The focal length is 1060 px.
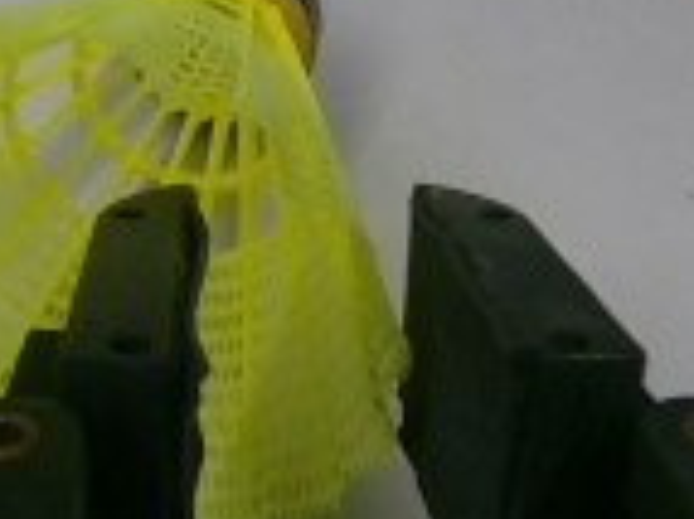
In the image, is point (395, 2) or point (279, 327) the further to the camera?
point (395, 2)

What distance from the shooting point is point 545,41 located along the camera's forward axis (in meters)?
0.161

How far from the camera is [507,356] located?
2.98 inches

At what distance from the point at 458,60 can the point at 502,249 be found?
0.075 meters

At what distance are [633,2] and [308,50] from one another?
0.060 meters

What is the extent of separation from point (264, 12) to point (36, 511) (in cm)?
6.2

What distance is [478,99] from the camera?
0.155m

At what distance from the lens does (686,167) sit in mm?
150

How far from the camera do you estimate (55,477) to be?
2.55 inches

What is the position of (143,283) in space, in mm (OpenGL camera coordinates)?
(-16, -2, -81)

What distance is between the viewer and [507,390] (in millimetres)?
76

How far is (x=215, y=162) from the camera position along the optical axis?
0.411 feet

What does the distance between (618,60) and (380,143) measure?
38 mm

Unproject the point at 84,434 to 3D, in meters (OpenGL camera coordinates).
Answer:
(-0.018, -0.012, -0.072)

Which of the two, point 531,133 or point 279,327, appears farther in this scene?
point 531,133

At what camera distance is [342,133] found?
0.151 metres

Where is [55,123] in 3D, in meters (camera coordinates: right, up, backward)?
(-0.040, 0.019, -0.142)

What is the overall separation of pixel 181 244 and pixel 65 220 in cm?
4.3

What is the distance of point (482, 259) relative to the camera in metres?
0.087
